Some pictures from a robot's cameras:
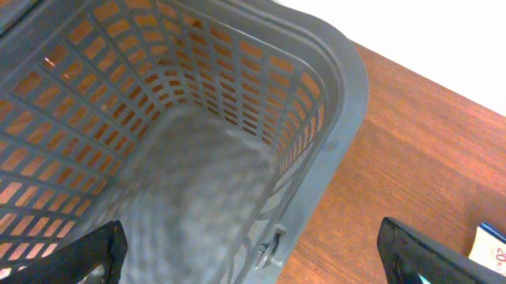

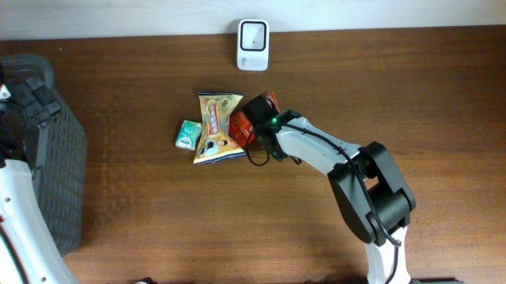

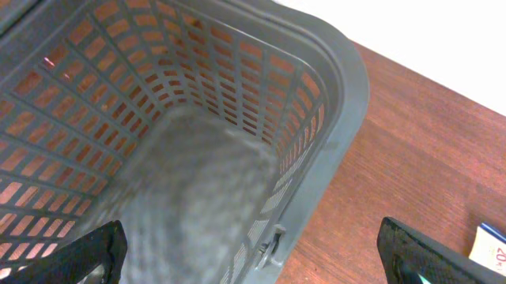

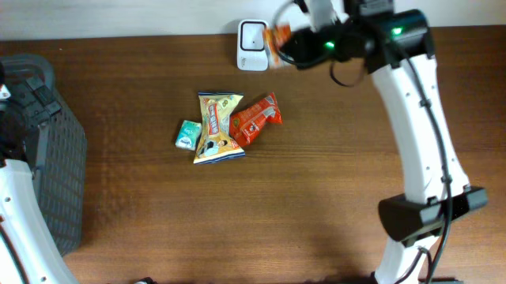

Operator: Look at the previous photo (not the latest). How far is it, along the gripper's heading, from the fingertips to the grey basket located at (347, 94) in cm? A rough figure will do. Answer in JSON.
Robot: {"answer_cm": 11}
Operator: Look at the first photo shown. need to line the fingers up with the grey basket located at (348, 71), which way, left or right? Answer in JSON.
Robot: {"answer": "right"}
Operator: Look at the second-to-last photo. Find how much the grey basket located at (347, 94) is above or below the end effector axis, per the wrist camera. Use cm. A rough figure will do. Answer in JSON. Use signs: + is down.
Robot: {"down_cm": -2}
